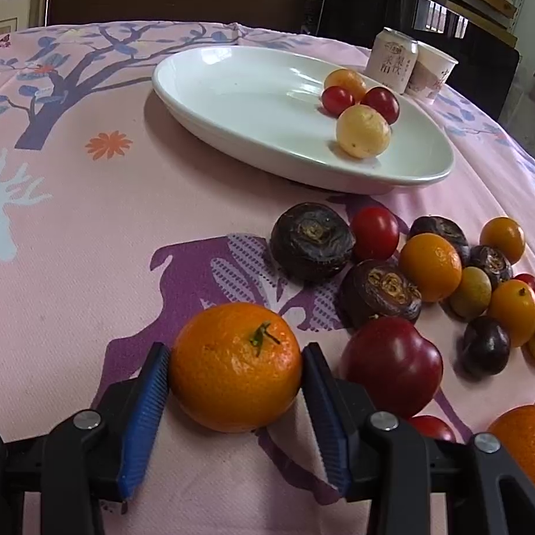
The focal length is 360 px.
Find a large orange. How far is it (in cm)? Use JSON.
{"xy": [234, 366], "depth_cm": 10.2}
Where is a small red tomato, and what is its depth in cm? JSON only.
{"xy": [373, 227], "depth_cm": 17.8}
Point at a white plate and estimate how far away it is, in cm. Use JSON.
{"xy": [250, 103], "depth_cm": 28.9}
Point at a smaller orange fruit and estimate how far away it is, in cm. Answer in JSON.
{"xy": [428, 261], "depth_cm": 16.2}
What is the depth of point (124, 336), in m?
0.140
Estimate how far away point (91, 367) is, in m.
0.127
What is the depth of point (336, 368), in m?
0.147
